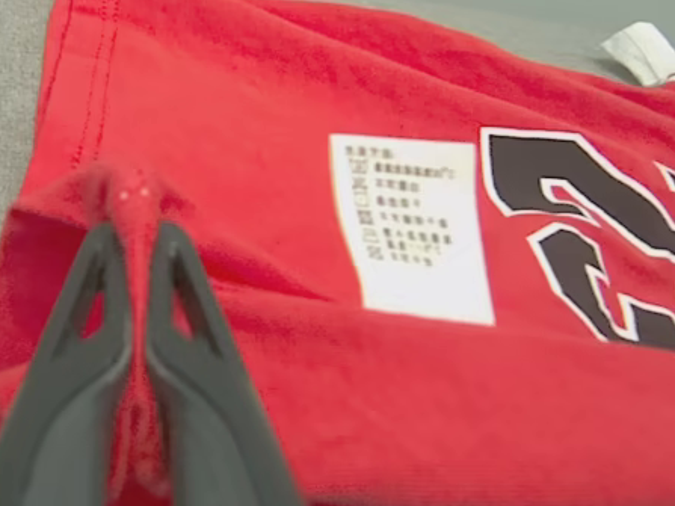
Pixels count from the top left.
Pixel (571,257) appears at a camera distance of 23.3 centimeters.
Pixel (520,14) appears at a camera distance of 74.2 centimeters.
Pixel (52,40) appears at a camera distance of 22.2 centimeters.
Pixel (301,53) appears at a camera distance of 25.5 centimeters.
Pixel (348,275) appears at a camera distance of 19.9 centimeters.
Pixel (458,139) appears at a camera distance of 25.5 centimeters.
